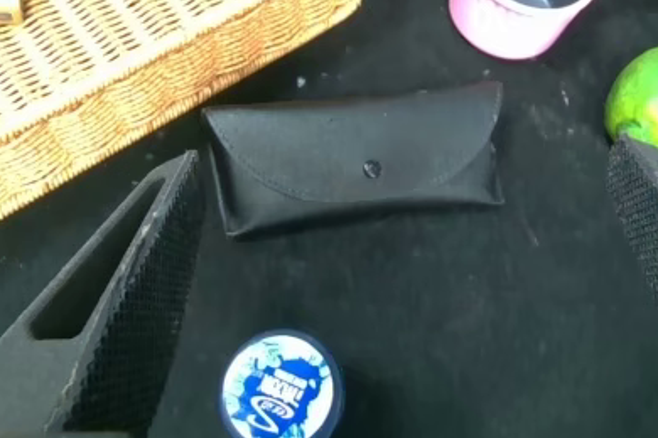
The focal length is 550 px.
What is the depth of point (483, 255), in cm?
31.8
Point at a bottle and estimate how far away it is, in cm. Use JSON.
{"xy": [282, 396], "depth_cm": 20.4}
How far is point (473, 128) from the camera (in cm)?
31.1
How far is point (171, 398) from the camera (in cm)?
26.9
